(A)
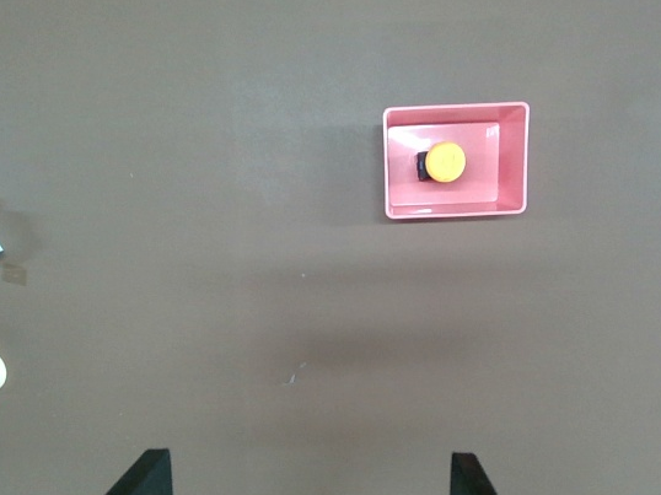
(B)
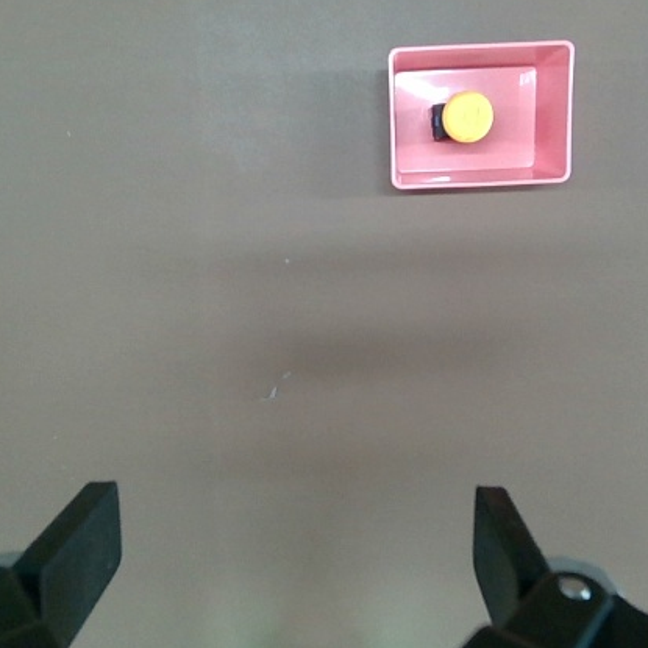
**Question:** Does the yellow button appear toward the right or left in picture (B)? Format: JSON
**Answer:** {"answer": "right"}

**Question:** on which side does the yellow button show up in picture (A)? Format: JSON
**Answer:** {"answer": "right"}

